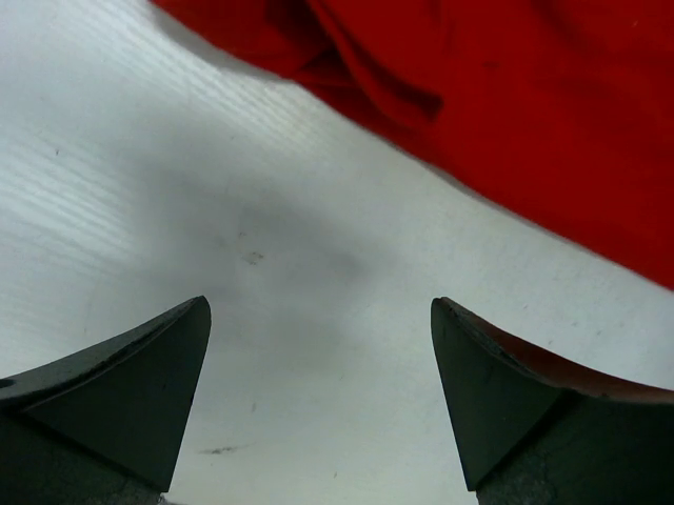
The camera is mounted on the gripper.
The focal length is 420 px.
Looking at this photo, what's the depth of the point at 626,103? Roughly 21.2 centimetres
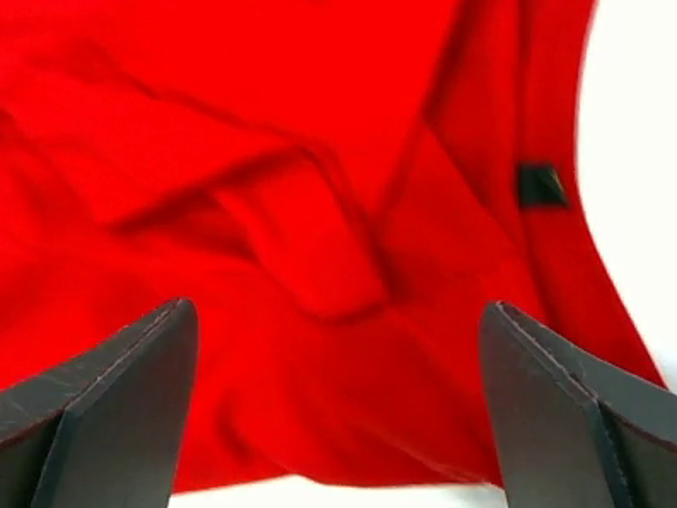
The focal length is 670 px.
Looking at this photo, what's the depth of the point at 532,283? Roughly 22.6 centimetres
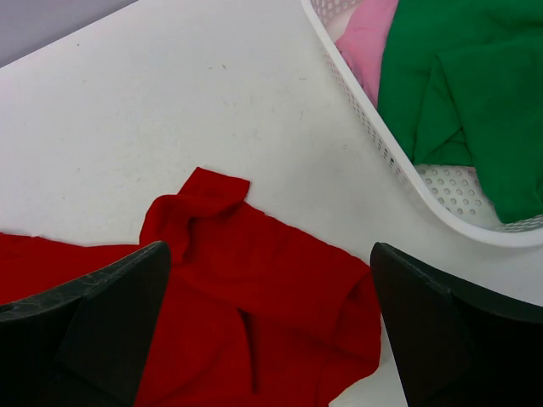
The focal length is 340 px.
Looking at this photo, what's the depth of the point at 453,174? Roughly 34.4 centimetres
